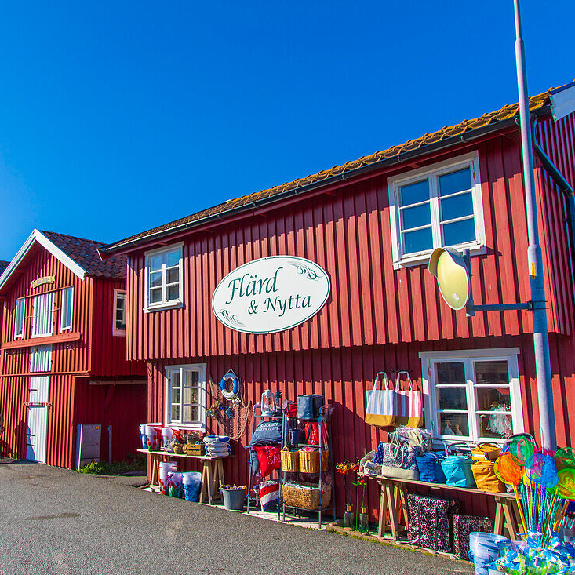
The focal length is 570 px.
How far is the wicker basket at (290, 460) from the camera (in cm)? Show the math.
Opposite edges: (284, 447), (284, 471)
Real span ≈ 36.8 cm
Span in pixels = 471 − 447 = 24 px
Distance = focal length × real span ÷ span in pixels = 570 × 36.8 ÷ 24 = 874.0 cm
